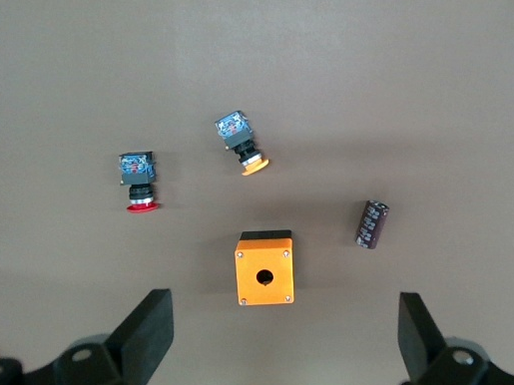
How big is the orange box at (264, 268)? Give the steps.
Real size ≈ 9.4 cm
Opposite edges: (263, 232), (266, 303)
Size in pixels = √((266 − 263)² + (303 − 232)²) = 71 px
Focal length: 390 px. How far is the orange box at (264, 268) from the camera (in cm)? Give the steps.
Depth = focal length × real size ÷ size in pixels = 390 × 9.4 ÷ 71 = 51.6 cm
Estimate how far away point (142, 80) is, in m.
0.49
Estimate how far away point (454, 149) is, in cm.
53.6
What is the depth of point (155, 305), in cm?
13.5
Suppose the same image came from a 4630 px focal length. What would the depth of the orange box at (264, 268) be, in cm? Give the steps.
Depth = focal length × real size ÷ size in pixels = 4630 × 9.4 ÷ 71 = 613.0 cm
